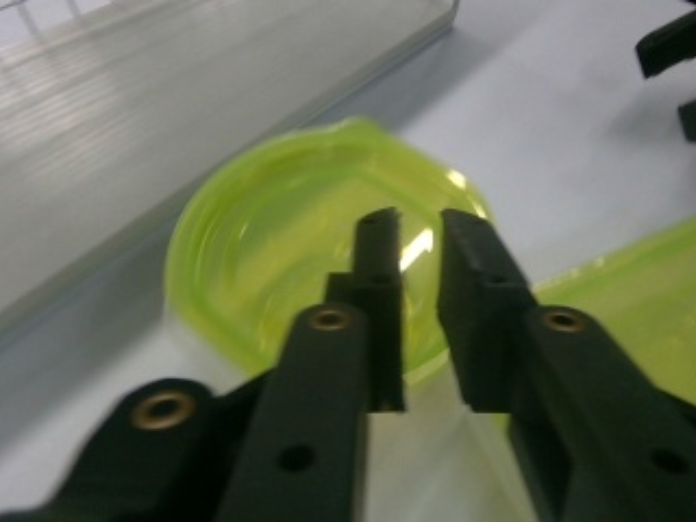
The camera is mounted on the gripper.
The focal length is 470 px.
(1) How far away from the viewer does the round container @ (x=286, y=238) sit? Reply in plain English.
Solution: Its depth is about 7.9in.
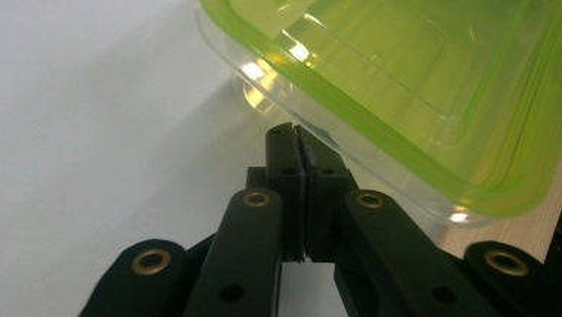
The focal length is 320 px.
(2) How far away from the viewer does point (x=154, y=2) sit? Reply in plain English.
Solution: Its depth is about 5.6in.
